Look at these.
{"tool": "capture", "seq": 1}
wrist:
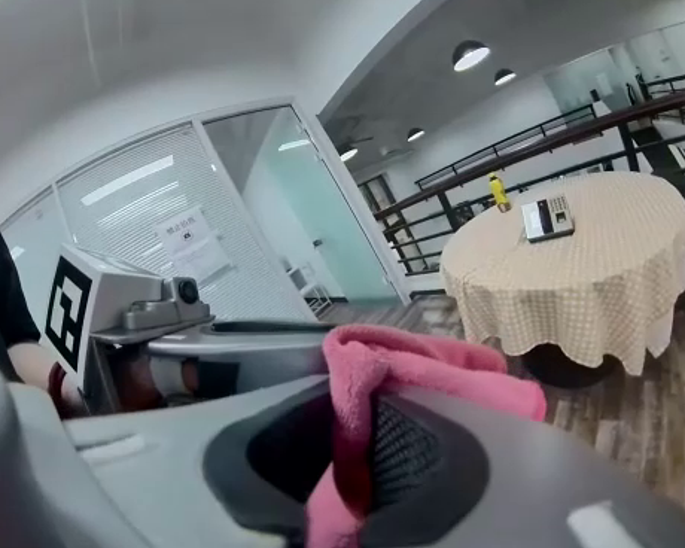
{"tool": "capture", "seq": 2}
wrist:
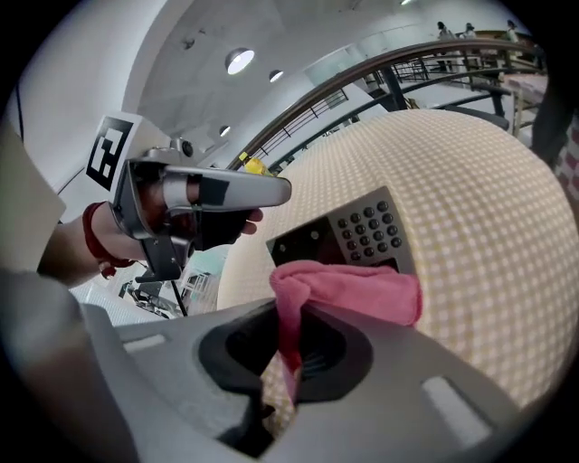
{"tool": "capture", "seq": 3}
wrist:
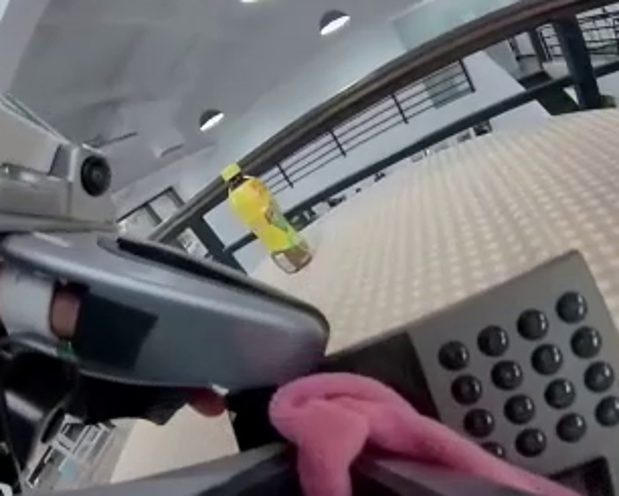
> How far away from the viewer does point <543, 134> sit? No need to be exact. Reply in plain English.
It's 0.4 metres away.
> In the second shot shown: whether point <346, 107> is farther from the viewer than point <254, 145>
Yes
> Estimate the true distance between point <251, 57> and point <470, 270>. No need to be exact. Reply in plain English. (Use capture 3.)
About 6.2 metres, straight-line.
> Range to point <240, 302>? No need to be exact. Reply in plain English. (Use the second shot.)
About 0.3 metres.
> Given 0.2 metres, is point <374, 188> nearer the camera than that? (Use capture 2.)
No
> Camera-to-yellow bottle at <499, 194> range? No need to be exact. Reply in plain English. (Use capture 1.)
Its depth is about 1.0 metres.
